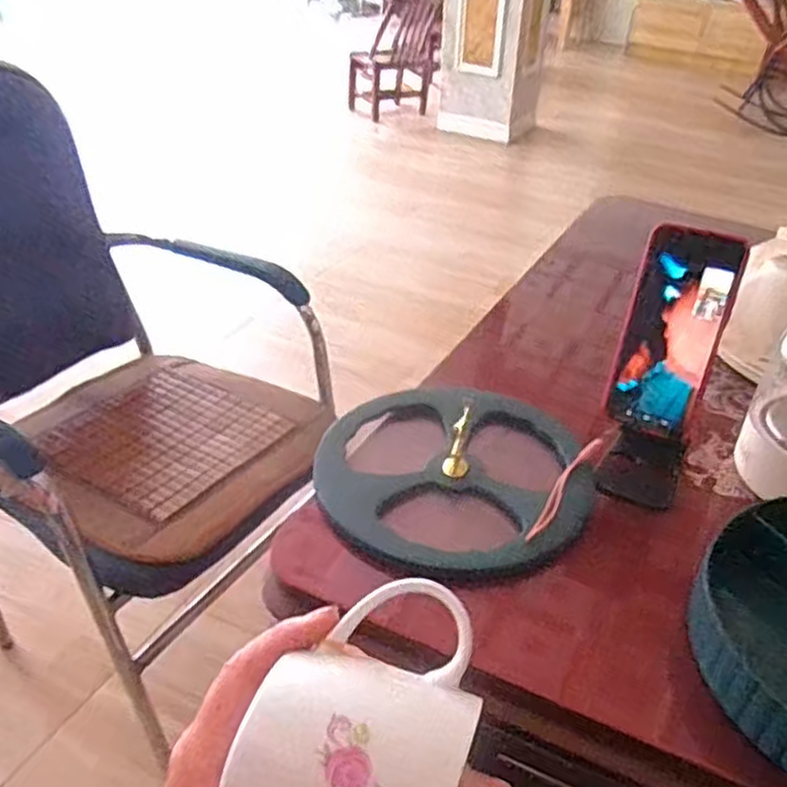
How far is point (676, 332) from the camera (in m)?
0.583
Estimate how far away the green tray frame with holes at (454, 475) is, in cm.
62.5
